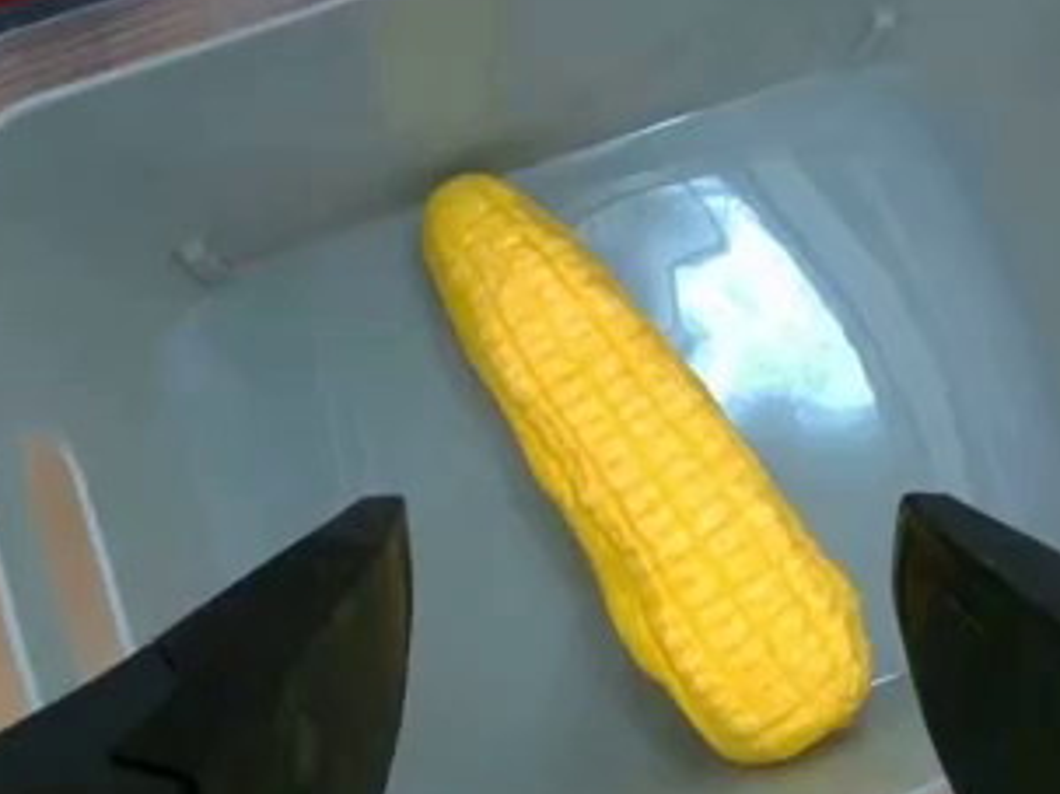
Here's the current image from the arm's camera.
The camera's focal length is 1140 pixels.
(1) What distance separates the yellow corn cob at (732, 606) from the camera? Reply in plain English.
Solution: Estimated at 7.5 inches.
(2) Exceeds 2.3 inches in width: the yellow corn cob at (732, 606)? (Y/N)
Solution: N
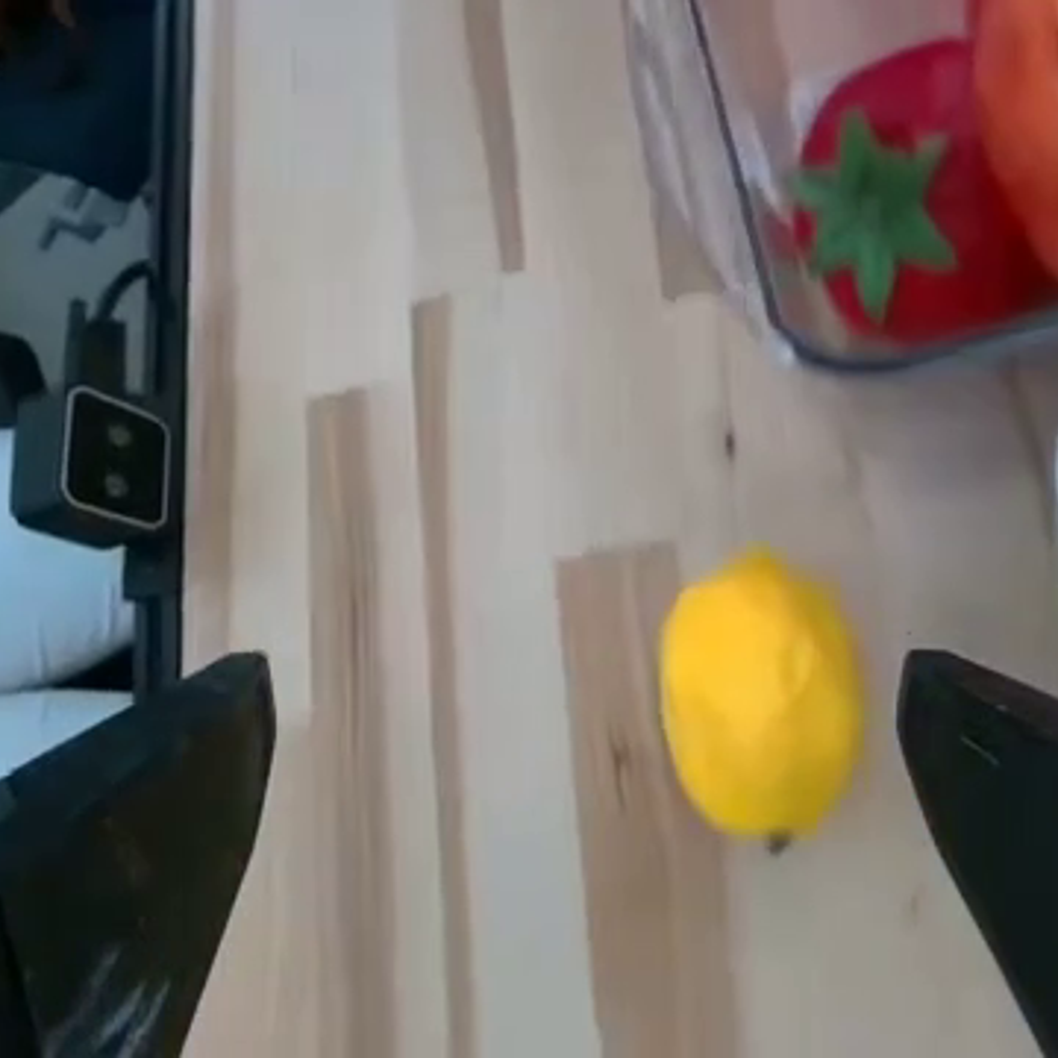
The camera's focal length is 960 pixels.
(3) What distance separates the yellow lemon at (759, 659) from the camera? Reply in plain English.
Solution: Estimated at 8.3 inches.
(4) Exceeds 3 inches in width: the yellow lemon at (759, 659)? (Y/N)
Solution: N
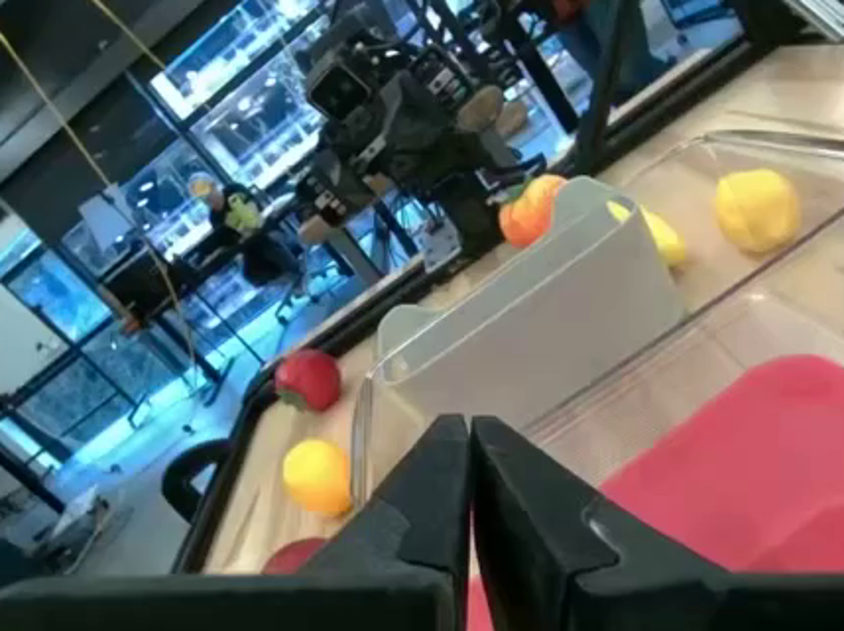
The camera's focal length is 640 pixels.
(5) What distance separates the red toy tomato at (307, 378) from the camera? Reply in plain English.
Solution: Estimated at 26.0 inches.
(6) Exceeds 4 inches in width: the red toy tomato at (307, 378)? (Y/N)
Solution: N
